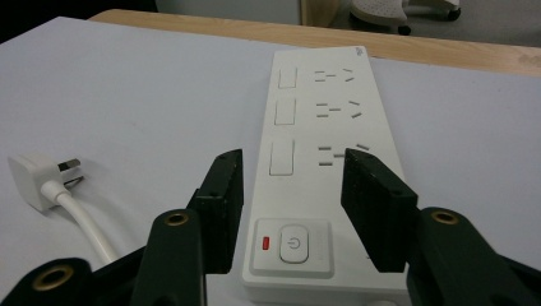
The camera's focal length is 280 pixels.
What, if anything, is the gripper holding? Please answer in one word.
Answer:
Nothing
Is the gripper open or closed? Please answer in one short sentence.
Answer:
The gripper is open.
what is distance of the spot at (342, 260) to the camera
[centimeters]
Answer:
12.6
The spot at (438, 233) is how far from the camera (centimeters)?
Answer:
6.2
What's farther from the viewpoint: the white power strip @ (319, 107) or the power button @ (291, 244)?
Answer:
white power strip
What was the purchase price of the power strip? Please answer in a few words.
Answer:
The photo cannot show that.
